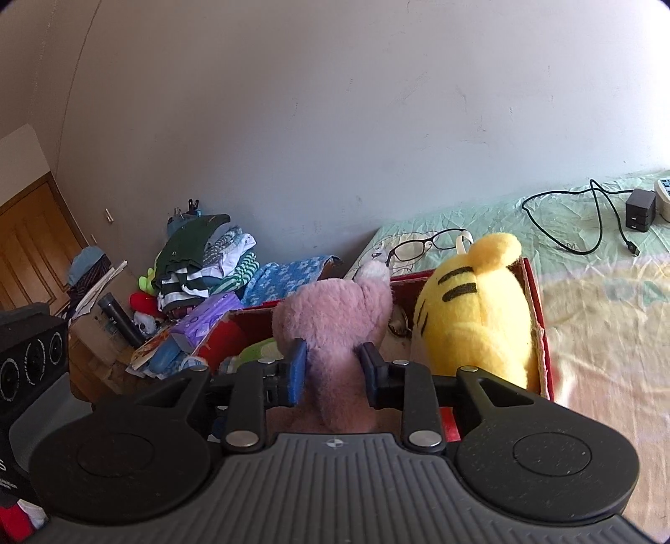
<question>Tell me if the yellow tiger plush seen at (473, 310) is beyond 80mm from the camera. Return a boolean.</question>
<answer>True</answer>
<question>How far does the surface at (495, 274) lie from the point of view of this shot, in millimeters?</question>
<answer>137mm.</answer>
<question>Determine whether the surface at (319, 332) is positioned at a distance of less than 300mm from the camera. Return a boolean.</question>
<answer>True</answer>
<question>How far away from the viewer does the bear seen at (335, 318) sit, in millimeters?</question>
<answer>144mm.</answer>
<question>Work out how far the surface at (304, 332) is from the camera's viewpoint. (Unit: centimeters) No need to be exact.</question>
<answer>14cm.</answer>
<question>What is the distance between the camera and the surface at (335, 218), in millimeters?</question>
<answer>755mm.</answer>
